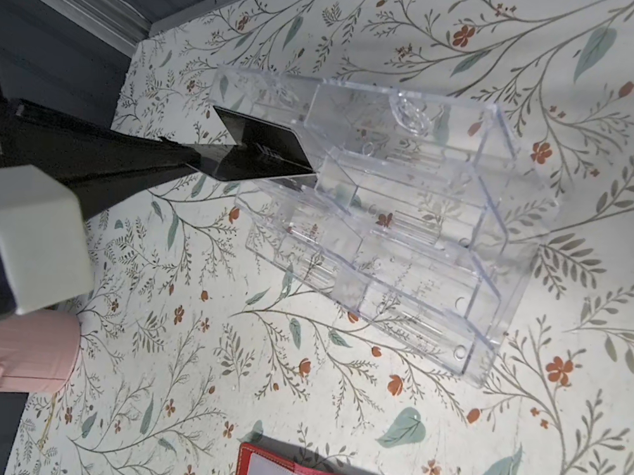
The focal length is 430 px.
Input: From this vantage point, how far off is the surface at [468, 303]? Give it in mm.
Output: 234
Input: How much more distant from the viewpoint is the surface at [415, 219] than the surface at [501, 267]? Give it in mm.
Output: 52
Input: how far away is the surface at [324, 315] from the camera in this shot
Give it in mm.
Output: 310
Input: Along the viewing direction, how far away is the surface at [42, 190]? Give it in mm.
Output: 127
